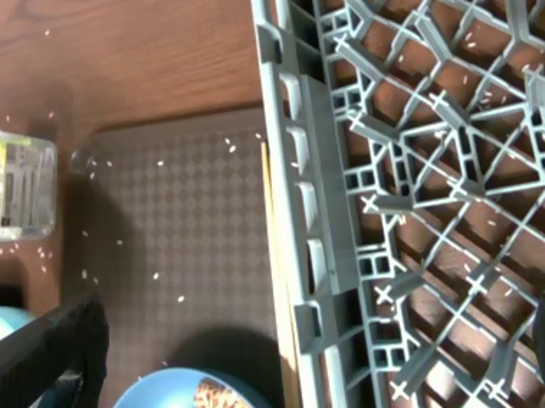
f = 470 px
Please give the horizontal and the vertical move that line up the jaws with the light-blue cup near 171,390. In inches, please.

Left: 5.4 inches; down: 11.3 inches

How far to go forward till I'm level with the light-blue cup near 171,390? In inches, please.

8.5 inches

